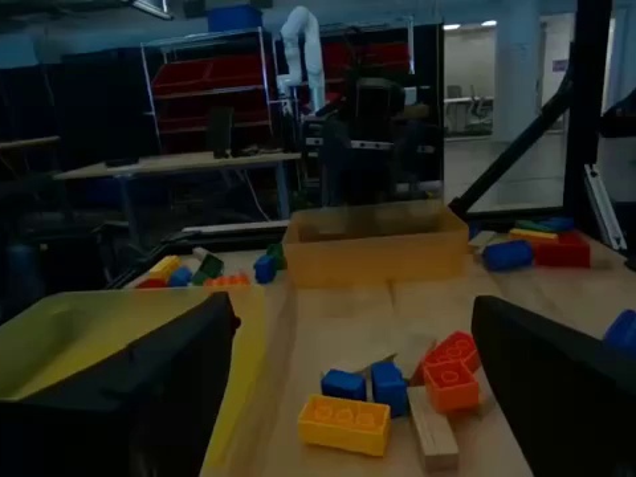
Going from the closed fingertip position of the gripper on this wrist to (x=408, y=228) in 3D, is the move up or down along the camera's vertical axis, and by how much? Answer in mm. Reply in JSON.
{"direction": "up", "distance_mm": 37}

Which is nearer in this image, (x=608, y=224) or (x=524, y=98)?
(x=608, y=224)

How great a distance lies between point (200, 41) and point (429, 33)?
2.023 m

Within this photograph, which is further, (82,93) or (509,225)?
(82,93)

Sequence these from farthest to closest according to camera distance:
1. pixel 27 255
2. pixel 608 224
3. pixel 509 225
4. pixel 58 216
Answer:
pixel 58 216 > pixel 27 255 > pixel 509 225 > pixel 608 224

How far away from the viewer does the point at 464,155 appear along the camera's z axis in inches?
147.37

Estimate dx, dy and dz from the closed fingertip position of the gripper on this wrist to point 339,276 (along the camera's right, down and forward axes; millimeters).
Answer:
(19, 32, 483)

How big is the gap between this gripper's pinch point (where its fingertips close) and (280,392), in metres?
0.306

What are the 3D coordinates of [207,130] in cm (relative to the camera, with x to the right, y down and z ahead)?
(-95.0, -92.7, 369.8)

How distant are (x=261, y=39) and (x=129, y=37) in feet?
3.872

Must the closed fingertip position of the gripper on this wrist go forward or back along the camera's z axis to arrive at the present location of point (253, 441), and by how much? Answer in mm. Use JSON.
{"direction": "forward", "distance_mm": 224}

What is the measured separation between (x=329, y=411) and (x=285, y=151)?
2.824m

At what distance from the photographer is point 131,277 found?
672 mm

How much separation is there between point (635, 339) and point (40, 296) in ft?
9.422

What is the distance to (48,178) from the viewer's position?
11.719 feet

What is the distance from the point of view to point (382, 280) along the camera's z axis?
591 mm

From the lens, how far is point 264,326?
475 mm

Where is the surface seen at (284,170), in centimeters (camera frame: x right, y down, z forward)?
(-24.9, -50.3, 318.0)

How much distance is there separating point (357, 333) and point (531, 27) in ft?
13.431

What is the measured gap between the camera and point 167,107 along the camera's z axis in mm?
3861

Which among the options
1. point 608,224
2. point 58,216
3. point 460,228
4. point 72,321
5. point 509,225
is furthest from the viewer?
point 58,216

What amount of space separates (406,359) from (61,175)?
3.570 metres

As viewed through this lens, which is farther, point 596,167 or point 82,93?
point 82,93

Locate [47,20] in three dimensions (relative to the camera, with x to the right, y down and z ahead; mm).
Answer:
(-2347, -1888, 3715)

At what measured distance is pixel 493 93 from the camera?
12.464ft

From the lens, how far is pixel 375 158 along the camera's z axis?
58.1cm

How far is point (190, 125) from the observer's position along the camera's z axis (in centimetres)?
389.5
